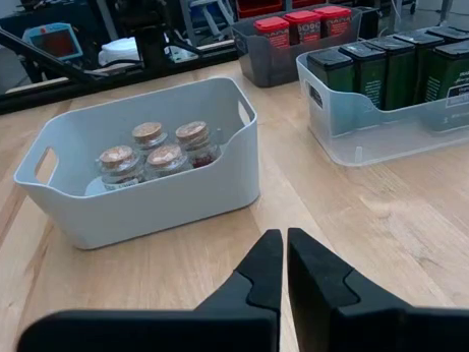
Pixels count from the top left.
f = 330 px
How wide does the grey handled bin at <103, 218> measure? Reply in plain English.
=> The real-world width of the grey handled bin at <103, 218> is close to 180 mm.
Compute the depth of the grey handled bin at <103, 218> in camera coordinates. Reply in plain English.
=> Looking through the camera, the grey handled bin at <103, 218> is about 260 mm away.
How far off is the small round jar at <202, 151> from the gray bin at <268, 62>? Reply in plain English.
=> The distance separating the gray bin at <268, 62> and the small round jar at <202, 151> is roughly 284 mm.
